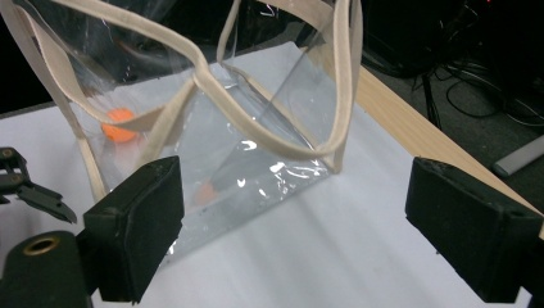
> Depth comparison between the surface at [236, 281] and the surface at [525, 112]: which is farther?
surface at [525, 112]
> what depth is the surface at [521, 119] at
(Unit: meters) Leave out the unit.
1.353
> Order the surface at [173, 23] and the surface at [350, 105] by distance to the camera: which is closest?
surface at [350, 105]
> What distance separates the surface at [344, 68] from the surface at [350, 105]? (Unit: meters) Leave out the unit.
0.025
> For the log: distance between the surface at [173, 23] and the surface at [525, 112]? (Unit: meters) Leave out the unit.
1.747
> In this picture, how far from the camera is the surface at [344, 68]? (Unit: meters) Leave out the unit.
0.173
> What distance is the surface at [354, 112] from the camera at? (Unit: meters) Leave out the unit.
0.410
